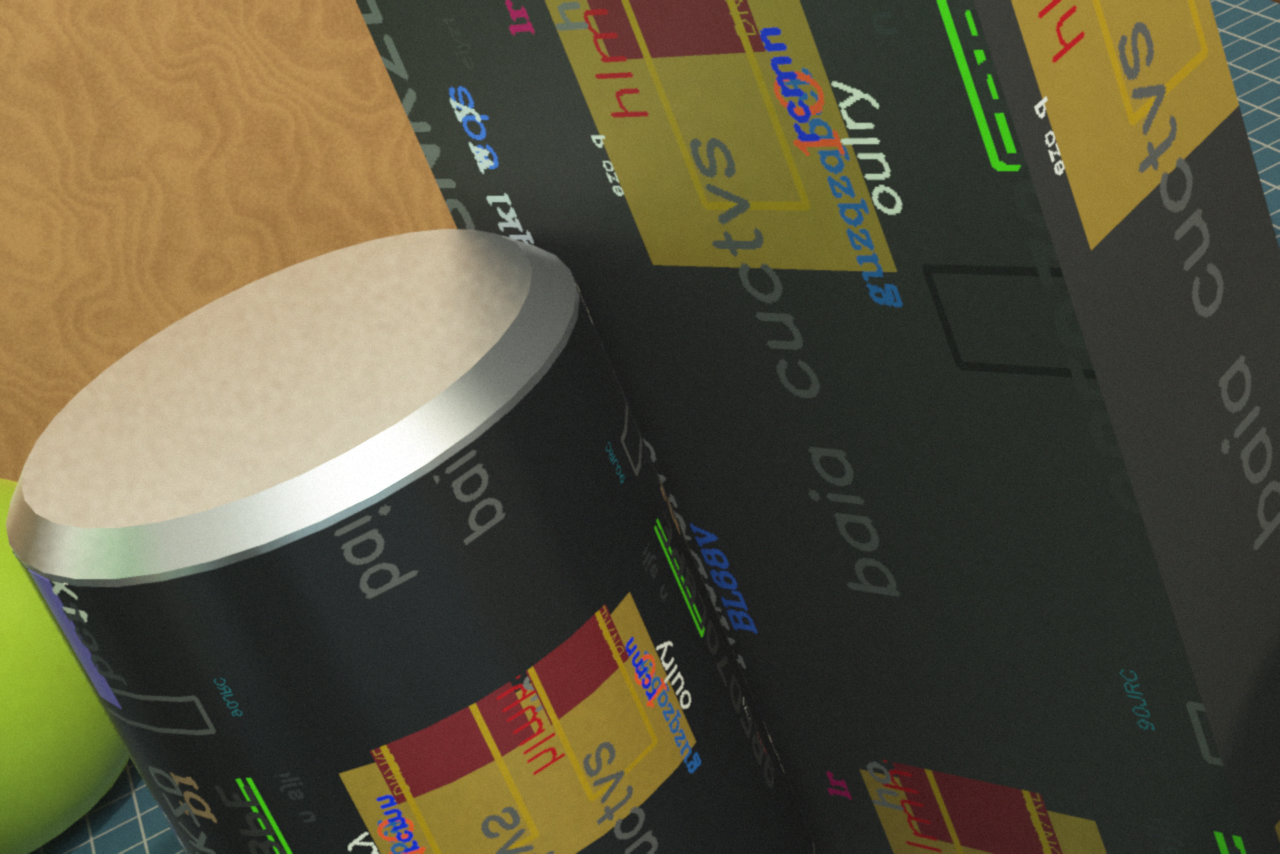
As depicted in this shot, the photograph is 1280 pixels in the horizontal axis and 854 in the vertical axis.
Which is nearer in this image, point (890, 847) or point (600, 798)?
point (600, 798)

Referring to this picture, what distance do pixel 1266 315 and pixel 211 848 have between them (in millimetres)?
138

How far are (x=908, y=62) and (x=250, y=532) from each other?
85 mm

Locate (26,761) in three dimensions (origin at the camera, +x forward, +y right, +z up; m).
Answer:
(0.409, -0.103, -0.056)

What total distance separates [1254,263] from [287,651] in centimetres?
11.8

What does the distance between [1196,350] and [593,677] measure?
0.077 metres

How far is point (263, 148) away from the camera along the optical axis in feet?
2.938

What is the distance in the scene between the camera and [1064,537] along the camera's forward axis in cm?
27.6

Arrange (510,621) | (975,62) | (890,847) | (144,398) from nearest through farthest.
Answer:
(975,62)
(510,621)
(144,398)
(890,847)

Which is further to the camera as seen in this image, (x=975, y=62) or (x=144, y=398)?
(x=144, y=398)

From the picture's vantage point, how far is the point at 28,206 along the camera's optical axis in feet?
2.877

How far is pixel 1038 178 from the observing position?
0.249 metres

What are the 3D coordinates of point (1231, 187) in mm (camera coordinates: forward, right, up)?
(274, 66, 27)

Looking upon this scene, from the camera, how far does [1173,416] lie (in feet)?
0.882

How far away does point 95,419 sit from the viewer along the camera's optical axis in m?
0.298

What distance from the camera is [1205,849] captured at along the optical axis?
292 millimetres

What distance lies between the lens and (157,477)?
0.275 m

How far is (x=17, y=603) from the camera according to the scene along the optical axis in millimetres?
410

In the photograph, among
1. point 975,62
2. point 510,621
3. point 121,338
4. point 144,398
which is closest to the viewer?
point 975,62

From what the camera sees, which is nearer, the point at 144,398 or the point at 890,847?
the point at 144,398

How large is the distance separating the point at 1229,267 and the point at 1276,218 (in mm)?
210

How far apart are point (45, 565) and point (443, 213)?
65.7 centimetres

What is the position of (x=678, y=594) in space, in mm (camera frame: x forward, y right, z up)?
(295, 5, -20)
